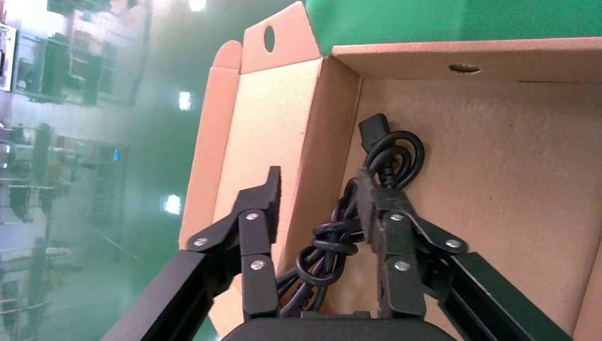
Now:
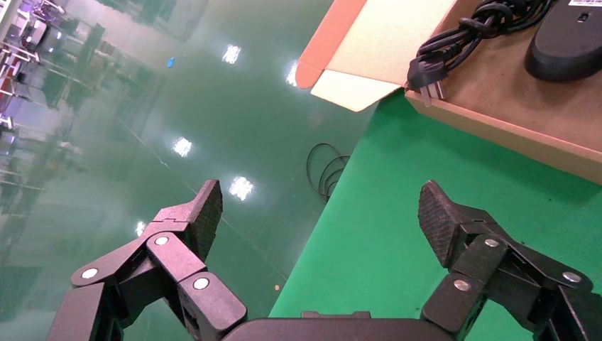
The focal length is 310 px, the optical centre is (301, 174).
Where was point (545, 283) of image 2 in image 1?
on the gripper
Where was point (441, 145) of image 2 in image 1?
out of view
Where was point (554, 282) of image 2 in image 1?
on the gripper
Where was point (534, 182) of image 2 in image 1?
out of view
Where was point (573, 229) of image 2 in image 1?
out of view
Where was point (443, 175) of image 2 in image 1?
out of view
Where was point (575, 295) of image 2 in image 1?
on the gripper
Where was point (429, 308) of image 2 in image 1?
on the gripper
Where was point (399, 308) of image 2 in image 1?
out of view
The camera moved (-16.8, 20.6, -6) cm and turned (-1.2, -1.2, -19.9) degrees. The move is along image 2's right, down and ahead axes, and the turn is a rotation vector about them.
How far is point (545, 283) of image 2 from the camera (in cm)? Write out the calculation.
Same point in image 1: it moves with the camera, so can't triangulate
Depth by eye ≈ 9.4 cm
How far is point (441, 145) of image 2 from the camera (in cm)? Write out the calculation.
Same point in image 1: out of view, so can't triangulate
Depth by eye ≈ 33.4 cm
